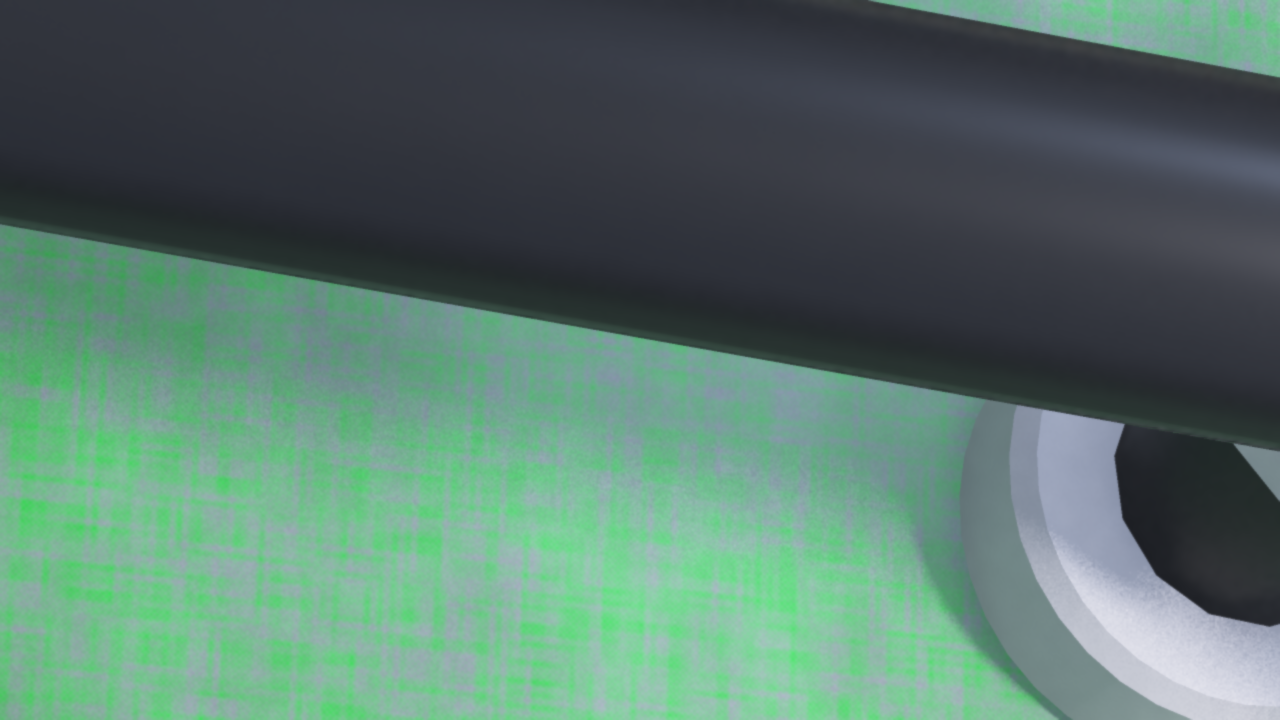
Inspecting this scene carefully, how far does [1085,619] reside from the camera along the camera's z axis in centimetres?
94.3

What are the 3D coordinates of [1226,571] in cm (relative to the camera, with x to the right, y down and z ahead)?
(10.8, 3.9, 93.2)

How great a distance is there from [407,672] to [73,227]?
0.732 feet

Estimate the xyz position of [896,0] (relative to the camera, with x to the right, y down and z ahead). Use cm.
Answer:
(5.1, -7.2, 101.0)

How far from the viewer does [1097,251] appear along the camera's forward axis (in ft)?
2.401

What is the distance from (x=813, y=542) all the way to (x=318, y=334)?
0.103 meters

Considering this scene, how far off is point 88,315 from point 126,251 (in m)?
0.015

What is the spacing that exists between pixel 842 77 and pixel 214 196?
9.2 centimetres

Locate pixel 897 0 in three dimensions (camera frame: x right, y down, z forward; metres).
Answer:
(0.051, -0.072, 1.010)

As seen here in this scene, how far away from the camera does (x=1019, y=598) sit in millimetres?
955

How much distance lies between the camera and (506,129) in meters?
0.721

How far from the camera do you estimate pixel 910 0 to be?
3.317 feet

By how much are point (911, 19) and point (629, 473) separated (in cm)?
23.2

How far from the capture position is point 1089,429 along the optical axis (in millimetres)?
954

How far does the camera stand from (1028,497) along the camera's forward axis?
94.8 centimetres

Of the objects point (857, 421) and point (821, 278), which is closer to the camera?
point (821, 278)

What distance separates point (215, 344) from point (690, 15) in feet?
0.772

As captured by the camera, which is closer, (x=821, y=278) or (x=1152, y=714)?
(x=821, y=278)

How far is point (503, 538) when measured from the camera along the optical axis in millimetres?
951

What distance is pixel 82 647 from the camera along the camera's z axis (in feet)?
3.020

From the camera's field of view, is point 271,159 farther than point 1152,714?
No
